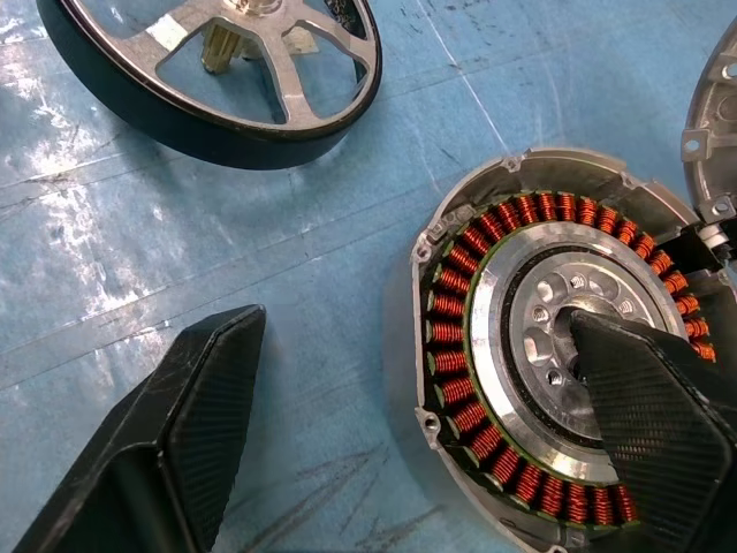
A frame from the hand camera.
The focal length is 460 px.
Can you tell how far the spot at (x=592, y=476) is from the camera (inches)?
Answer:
3.8 inches
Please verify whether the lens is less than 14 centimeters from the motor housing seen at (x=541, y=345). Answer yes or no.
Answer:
yes
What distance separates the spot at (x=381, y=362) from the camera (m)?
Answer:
0.115 meters
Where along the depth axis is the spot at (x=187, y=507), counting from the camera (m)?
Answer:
0.061 meters
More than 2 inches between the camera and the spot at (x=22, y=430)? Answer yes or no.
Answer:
yes
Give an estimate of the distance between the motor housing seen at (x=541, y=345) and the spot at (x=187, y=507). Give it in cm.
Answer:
7.8 centimeters
